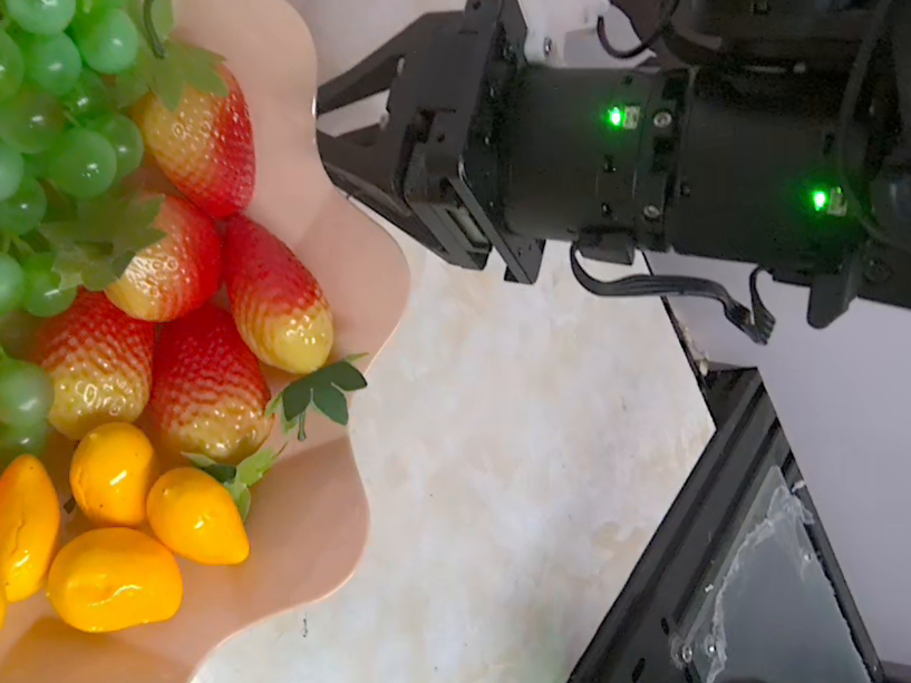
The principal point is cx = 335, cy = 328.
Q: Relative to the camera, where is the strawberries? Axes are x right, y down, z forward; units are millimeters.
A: (-50, 20, 253)
